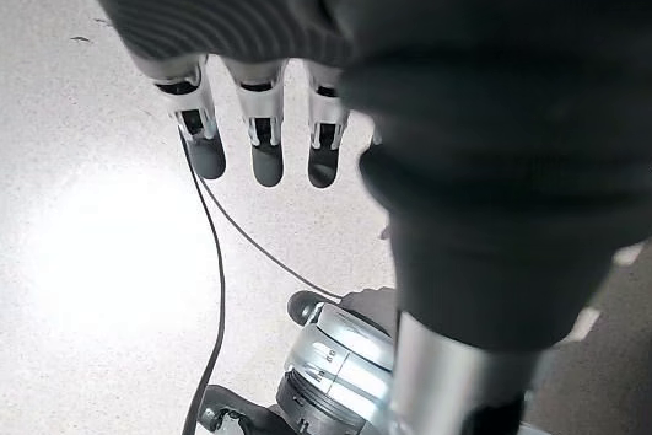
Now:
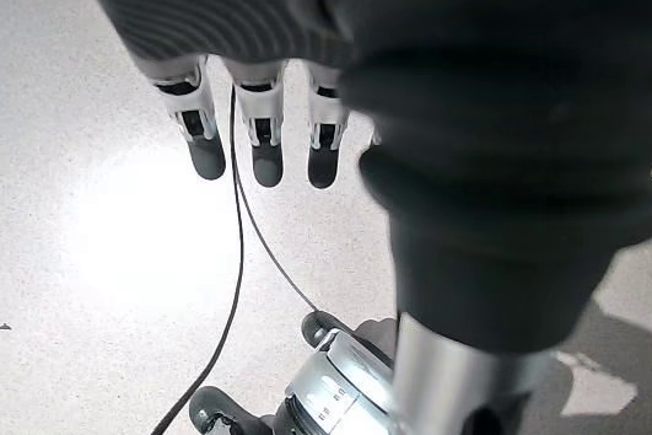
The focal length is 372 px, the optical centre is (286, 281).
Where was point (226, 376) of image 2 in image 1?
[223, 373]
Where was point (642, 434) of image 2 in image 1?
[614, 345]
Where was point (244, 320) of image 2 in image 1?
[231, 315]
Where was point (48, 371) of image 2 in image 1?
[39, 407]
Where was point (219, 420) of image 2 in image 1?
[226, 416]
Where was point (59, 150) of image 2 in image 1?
[5, 180]
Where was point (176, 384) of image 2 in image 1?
[174, 391]
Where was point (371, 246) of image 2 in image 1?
[338, 219]
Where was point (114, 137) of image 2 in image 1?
[61, 156]
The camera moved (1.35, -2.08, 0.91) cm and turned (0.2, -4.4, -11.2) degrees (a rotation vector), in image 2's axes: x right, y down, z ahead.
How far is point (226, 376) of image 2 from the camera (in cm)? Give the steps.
In image 1: (223, 373)
Lens distortion: small
Without the rotation = (223, 373) rotated by (-0.2, 4.4, 11.2) degrees = (235, 362)
Shift in y = 362 - 376 = -14 px
Pixels from centre = 362 - 281 = 81 px
Depth = (focal length · move down - pixels from centre · move ahead) / shift = (372 · (-2.08) - 81 · 0.91) / (-14) = (-773.76 - 73.71) / (-14) = -847.47 / (-14) = 60.5 cm
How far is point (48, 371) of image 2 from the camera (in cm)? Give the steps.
In image 1: (39, 407)
Lens distortion: small
Without the rotation = (39, 407) rotated by (-0.2, 4.4, 11.2) degrees = (59, 357)
Shift in y = 357 - 371 = -14 px
Pixels from centre = 357 - 281 = 76 px
Depth = (focal length · move down - pixels from centre · move ahead) / shift = (372 · (-2.08) - 76 · 0.91) / (-14) = (-773.76 - 69.16) / (-14) = -842.92 / (-14) = 60.2 cm
